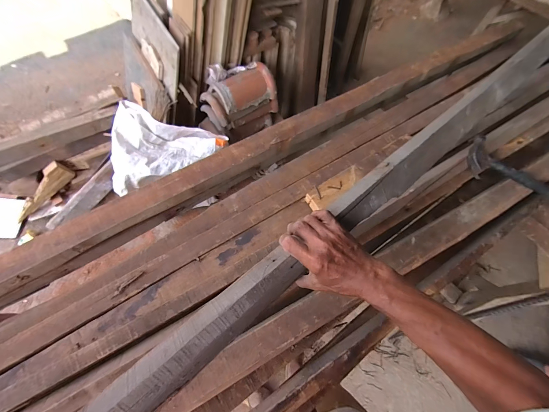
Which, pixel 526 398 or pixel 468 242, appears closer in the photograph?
pixel 526 398

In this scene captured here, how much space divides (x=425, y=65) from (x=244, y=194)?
2.813 feet

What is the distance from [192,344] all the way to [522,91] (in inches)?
46.86

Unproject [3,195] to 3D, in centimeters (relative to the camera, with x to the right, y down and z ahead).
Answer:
(-161.3, -6.4, 148.4)

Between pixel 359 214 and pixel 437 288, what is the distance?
0.33 meters

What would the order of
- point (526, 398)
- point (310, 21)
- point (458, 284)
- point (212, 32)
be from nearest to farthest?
point (526, 398), point (212, 32), point (310, 21), point (458, 284)

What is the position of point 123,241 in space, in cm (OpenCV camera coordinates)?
(-40.2, 9.5, 66.6)

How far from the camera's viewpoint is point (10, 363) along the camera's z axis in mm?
457

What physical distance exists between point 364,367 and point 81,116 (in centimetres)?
201.0

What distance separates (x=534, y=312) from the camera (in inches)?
51.96

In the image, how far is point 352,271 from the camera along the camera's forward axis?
33.9 cm

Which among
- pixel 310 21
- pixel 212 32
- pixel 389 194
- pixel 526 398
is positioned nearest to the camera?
pixel 526 398

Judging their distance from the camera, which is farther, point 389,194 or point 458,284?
point 458,284

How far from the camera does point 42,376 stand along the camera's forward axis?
426 millimetres

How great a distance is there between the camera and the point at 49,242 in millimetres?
567

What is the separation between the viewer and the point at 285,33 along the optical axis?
140.2 cm

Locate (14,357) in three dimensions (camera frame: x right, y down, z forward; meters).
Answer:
(-0.479, 0.280, 0.459)

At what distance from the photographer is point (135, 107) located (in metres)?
1.07

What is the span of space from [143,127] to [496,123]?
1271mm

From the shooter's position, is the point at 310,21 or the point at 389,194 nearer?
the point at 389,194

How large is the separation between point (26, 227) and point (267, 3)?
5.743 feet

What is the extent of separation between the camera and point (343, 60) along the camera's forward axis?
68.92 inches

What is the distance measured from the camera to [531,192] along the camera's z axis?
0.68 meters
